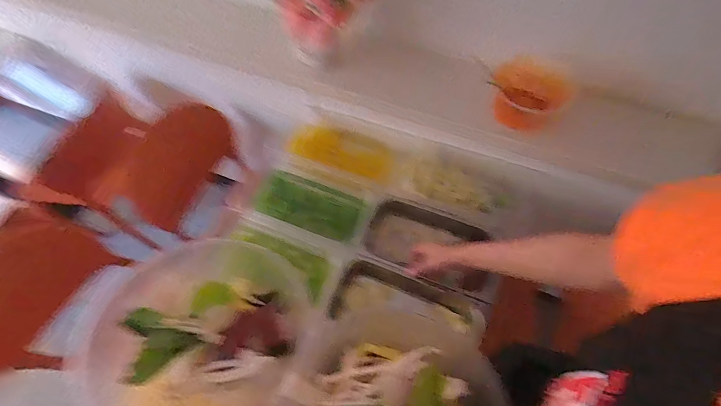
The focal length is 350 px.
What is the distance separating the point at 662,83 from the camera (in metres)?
0.74

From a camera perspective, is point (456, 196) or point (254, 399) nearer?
point (254, 399)

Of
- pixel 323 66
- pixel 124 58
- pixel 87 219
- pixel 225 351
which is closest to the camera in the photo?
pixel 225 351

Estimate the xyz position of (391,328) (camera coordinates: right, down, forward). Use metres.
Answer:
(0.070, 0.282, 0.790)

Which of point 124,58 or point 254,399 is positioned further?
point 124,58

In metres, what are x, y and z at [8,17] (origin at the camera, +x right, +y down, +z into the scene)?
(-1.176, -0.621, 1.171)

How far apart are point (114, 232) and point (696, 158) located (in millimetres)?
2099

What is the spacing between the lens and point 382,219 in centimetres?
86.3

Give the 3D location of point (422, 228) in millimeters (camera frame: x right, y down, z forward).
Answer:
(153, 62, 862)

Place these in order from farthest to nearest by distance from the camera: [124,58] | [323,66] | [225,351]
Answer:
[124,58] > [323,66] > [225,351]

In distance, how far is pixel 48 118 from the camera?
216.0cm

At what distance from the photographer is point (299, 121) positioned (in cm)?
106.7

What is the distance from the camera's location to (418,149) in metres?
0.95

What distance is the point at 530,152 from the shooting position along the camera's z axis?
796 millimetres

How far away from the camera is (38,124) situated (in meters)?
2.17

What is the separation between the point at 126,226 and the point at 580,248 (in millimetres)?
1481

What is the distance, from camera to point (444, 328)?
78.3 centimetres

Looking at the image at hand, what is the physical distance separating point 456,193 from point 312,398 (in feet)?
1.96

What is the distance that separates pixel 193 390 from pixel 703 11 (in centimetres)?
107.2

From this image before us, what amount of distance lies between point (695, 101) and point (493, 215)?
0.47 m

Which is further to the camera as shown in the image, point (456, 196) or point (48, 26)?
point (48, 26)

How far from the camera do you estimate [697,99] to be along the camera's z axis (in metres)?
0.75

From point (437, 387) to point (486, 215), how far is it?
50.7 cm
